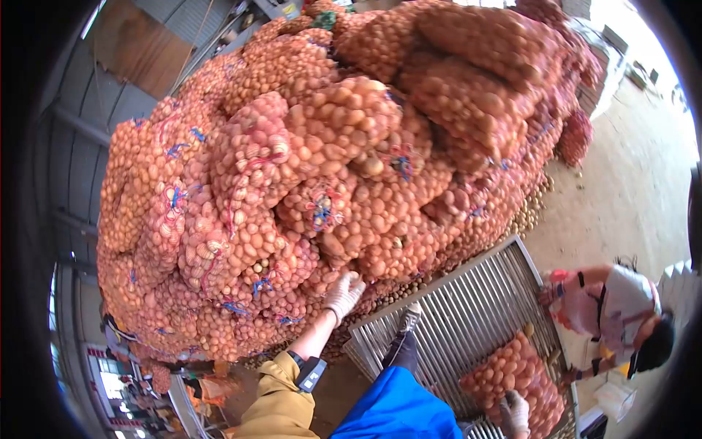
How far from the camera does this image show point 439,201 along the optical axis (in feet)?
3.181

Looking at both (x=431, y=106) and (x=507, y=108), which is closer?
(x=507, y=108)

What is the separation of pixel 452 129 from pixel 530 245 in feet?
5.459

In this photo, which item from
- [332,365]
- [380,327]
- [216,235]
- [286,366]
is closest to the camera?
[286,366]

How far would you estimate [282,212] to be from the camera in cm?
90.1

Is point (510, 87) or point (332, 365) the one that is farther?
point (332, 365)

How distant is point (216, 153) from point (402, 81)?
89.3 cm

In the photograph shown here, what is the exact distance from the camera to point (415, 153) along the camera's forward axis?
768 millimetres

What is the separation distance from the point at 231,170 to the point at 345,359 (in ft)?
6.570

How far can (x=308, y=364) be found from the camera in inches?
13.19

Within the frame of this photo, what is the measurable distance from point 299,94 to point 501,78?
92.9 cm

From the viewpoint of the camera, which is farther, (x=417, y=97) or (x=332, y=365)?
(x=332, y=365)

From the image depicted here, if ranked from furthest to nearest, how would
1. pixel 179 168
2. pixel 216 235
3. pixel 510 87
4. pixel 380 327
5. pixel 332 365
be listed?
pixel 332 365 > pixel 380 327 > pixel 179 168 > pixel 216 235 > pixel 510 87

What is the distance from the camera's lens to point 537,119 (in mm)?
660

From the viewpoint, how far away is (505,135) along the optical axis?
0.585 metres

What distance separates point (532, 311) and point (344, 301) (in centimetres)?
101.6

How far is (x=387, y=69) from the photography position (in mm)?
893

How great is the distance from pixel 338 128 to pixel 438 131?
39.9 centimetres

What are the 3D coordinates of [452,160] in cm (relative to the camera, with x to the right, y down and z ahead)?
(37.0, -24.0, 85.5)

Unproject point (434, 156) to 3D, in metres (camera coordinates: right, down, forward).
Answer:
(0.287, -0.249, 0.849)

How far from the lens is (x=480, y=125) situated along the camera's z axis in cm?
59.3

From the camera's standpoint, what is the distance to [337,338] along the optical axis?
2.053 meters

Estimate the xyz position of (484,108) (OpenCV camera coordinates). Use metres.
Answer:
(0.380, -0.345, 0.568)
